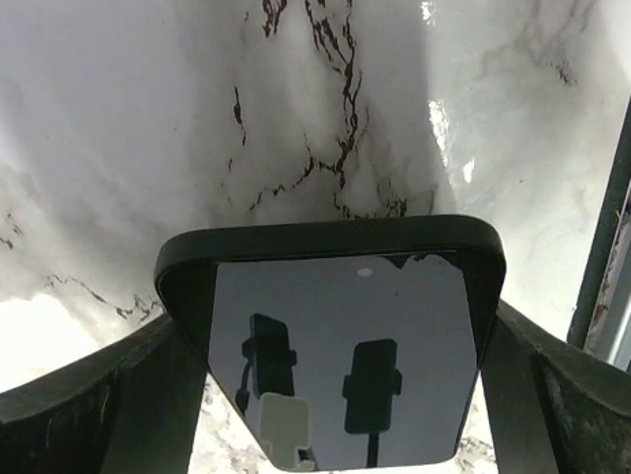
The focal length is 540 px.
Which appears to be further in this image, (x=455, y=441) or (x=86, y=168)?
(x=455, y=441)

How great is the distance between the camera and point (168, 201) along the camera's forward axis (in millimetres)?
132

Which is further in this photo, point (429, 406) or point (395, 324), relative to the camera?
point (429, 406)

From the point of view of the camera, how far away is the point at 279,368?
0.14 meters

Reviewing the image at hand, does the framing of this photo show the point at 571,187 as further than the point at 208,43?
Yes

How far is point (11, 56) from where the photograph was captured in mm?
106

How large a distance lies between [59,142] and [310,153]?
0.177ft

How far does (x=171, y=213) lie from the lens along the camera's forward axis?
5.28 inches

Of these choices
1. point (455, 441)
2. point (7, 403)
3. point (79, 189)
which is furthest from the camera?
point (455, 441)

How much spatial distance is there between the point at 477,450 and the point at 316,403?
124mm

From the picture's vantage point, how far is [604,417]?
0.07 metres

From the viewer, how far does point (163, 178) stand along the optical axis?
0.418ft

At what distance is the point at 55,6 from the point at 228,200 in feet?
0.17

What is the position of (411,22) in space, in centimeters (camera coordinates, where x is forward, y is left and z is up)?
(10.9, -2.0, 4.4)

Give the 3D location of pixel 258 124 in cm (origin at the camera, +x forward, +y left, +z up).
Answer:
(12.1, 1.2, 2.5)

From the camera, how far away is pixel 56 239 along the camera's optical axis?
0.445 ft

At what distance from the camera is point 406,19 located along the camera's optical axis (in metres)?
0.11

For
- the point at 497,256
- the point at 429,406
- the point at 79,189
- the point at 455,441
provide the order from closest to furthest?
1. the point at 497,256
2. the point at 79,189
3. the point at 429,406
4. the point at 455,441

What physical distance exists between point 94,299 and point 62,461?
0.08 m

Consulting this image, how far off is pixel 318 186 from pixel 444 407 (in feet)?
0.25

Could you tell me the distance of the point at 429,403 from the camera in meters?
0.15

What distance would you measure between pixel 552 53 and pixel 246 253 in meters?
0.08

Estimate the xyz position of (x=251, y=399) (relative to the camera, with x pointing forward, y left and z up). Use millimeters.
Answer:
(153, 18, -46)
